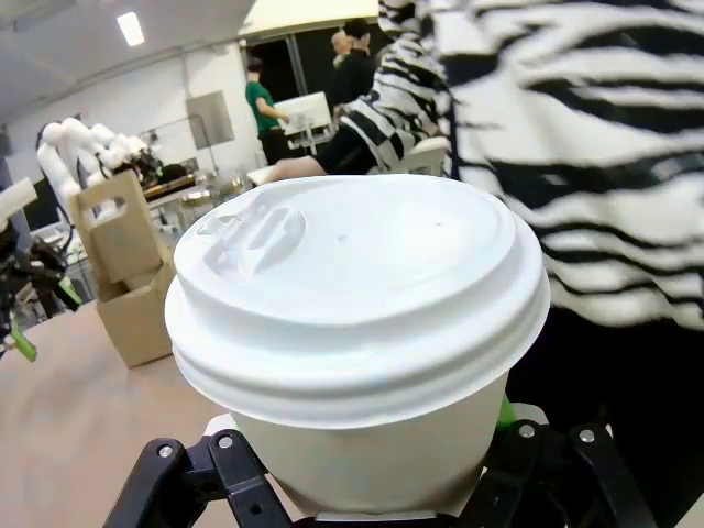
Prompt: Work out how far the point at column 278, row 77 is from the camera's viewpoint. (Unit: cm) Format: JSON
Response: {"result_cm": 595.8}

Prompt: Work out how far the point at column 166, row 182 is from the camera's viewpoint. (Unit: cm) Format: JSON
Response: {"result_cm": 205.0}

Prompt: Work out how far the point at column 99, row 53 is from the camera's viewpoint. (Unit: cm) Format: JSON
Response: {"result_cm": 398.5}

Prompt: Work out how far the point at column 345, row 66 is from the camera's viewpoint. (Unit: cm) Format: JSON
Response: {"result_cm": 264.1}

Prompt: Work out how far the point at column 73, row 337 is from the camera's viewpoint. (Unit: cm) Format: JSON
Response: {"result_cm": 57.8}

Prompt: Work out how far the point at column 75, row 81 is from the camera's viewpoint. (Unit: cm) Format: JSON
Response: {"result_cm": 455.8}

